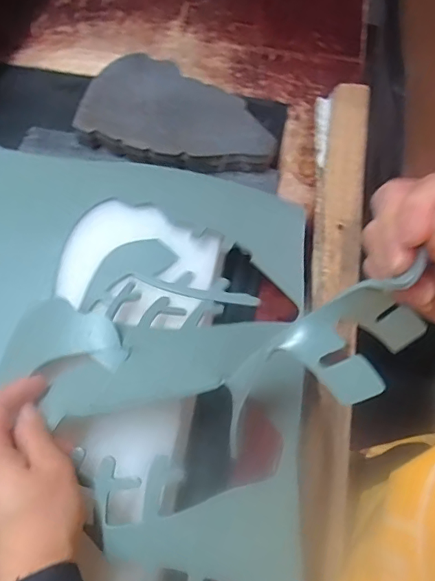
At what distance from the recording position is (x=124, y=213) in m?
0.40

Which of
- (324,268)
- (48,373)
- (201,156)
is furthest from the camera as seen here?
(201,156)

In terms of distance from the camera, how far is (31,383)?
0.952 ft

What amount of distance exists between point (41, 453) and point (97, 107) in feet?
1.16

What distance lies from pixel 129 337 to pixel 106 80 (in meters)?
0.31

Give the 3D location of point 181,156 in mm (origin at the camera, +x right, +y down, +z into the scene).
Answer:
(-35, -123, 462)

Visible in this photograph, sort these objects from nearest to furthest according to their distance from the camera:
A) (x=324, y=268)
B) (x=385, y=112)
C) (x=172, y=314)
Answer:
(x=172, y=314) → (x=324, y=268) → (x=385, y=112)

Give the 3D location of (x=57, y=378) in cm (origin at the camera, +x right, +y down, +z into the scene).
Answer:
(-10.4, 5.8, 30.1)

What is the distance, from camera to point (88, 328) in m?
0.31

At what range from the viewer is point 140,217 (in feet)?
1.31

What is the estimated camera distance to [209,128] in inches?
18.64

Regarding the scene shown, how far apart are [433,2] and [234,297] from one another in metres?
1.43

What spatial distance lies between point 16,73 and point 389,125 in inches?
37.61

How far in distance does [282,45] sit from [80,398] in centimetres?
48.6

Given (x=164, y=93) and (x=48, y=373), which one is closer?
(x=48, y=373)

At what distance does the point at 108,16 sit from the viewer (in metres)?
0.60

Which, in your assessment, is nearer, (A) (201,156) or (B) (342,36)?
(A) (201,156)

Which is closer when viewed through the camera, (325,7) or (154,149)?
(154,149)

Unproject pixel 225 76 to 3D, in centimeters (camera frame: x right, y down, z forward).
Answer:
(0.9, -23.6, 56.0)

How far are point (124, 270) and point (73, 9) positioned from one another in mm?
412

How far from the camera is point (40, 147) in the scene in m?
0.48

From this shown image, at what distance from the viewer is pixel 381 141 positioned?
125.5 cm

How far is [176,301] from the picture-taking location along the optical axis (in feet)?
1.19
